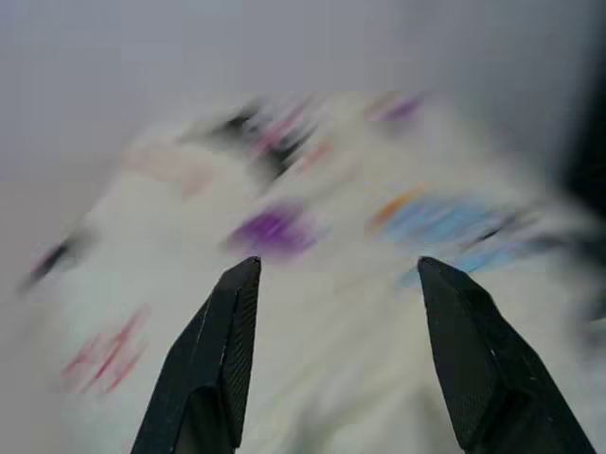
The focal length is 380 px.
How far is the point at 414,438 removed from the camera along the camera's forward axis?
232mm

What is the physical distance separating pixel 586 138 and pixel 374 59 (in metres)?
0.497

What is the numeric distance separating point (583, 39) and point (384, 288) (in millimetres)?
775

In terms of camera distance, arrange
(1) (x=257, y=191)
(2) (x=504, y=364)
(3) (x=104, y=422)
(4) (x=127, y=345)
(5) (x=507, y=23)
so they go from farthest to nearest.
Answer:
(5) (x=507, y=23), (1) (x=257, y=191), (4) (x=127, y=345), (3) (x=104, y=422), (2) (x=504, y=364)

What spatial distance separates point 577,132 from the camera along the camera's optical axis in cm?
82.7

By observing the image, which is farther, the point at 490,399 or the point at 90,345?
the point at 90,345

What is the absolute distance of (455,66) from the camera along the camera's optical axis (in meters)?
0.774

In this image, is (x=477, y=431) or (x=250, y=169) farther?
(x=250, y=169)

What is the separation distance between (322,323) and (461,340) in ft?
0.788

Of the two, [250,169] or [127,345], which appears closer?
[127,345]

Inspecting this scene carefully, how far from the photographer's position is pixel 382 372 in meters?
0.273

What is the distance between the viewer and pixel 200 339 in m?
0.074

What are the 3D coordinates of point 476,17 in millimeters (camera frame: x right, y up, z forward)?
(333, 405, 749)

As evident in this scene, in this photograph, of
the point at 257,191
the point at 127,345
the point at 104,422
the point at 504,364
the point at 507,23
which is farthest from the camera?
the point at 507,23

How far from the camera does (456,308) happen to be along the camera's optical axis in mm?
85

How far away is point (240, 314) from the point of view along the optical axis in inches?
3.21

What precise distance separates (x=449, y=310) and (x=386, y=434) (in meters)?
0.182

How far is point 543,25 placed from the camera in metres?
0.761

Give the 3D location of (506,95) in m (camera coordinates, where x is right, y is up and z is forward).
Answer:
(0.415, 0.269, 0.797)

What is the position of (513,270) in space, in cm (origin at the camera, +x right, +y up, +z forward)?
(18.9, -4.2, 35.1)

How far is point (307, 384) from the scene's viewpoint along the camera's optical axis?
0.269 metres

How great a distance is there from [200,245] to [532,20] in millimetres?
780

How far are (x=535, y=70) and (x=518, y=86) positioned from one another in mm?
44
